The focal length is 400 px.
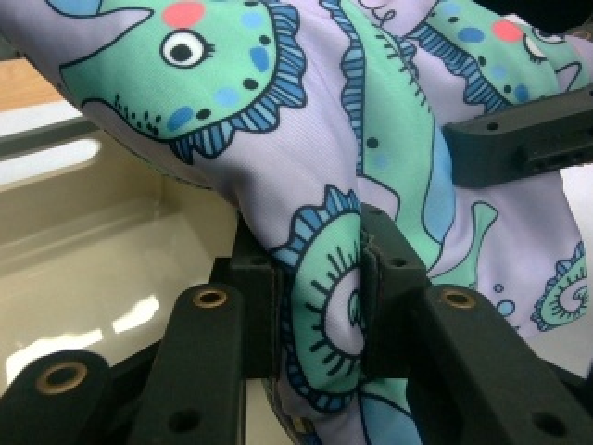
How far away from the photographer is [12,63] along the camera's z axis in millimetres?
386

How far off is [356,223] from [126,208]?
260mm

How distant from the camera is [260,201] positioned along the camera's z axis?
7.4 cm

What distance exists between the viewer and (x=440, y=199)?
106 millimetres

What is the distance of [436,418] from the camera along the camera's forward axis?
0.07 meters

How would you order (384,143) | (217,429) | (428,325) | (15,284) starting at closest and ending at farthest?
(217,429)
(428,325)
(384,143)
(15,284)

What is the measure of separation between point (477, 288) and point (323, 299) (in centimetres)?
6.2

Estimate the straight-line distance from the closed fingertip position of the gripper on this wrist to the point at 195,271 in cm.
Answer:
19.3

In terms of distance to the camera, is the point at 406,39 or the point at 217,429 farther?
the point at 406,39

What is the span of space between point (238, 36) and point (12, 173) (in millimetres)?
301

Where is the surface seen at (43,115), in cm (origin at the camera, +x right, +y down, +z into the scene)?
(-21.9, -9.3, 33.5)

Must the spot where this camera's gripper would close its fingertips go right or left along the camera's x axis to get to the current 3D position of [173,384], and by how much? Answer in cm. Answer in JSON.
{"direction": "left", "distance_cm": 1.9}

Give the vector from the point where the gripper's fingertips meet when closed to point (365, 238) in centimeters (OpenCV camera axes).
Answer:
(1.2, -0.4, -2.9)

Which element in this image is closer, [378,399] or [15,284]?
[378,399]

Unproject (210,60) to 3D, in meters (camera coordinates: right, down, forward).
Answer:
(-0.016, -0.030, 0.073)

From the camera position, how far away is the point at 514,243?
129mm

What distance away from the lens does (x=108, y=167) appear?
0.27 m

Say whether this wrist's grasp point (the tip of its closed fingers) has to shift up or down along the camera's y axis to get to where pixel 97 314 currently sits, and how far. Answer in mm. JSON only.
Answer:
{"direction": "down", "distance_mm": 53}

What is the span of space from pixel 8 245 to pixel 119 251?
0.07m

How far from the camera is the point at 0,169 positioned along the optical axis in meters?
0.29

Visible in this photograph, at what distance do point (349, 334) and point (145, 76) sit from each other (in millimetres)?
62

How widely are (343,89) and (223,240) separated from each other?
0.699ft

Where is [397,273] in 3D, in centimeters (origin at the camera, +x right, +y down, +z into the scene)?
(1.9, 0.9, 7.5)

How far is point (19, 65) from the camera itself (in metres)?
0.39

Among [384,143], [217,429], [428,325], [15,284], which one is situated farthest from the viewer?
[15,284]

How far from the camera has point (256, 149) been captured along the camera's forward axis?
7.2 cm

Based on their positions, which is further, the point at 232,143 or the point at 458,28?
the point at 458,28
